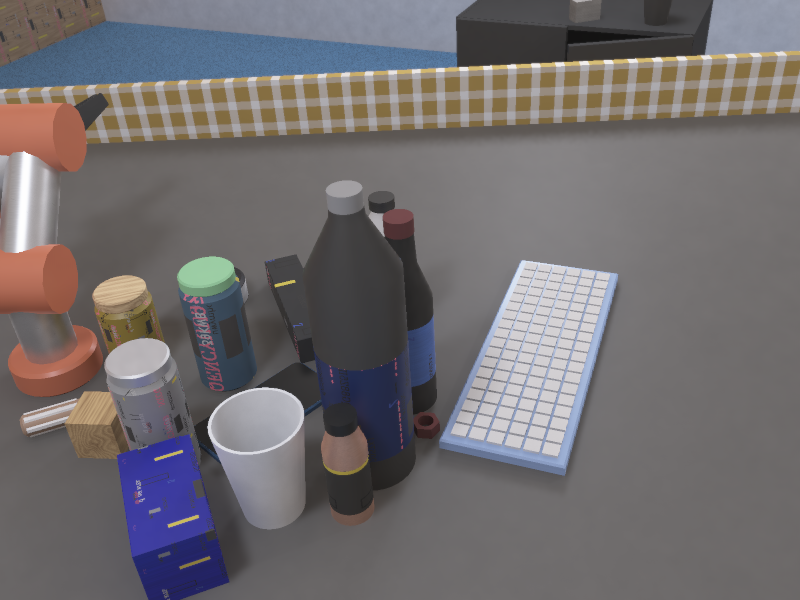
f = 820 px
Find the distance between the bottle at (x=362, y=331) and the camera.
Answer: approx. 69.9 cm
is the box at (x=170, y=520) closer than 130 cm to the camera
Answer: yes
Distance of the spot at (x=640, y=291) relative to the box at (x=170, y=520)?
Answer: approx. 65.3 cm
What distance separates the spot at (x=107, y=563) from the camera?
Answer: approx. 75.9 cm
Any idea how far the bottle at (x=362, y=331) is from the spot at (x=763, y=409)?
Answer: approx. 46.2 cm
